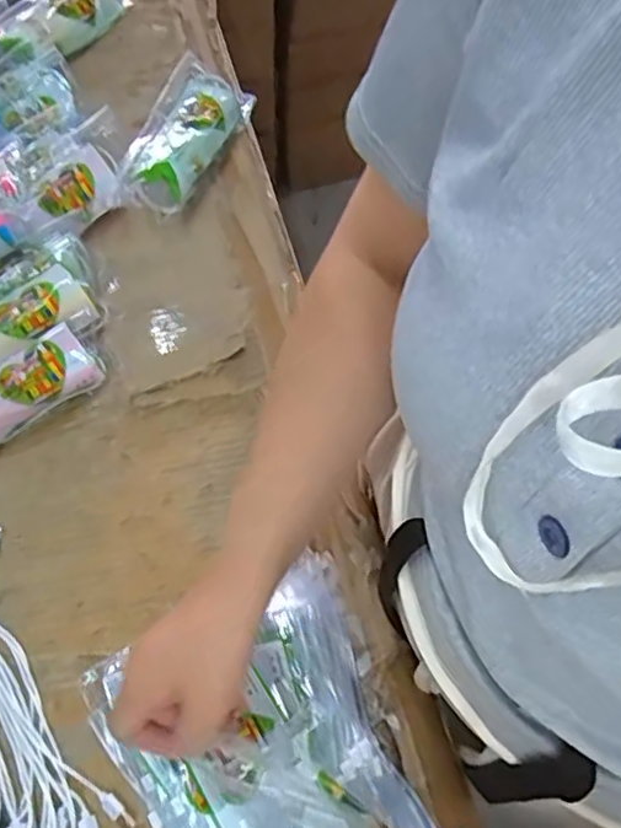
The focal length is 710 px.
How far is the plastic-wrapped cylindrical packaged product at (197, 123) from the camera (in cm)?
74.0
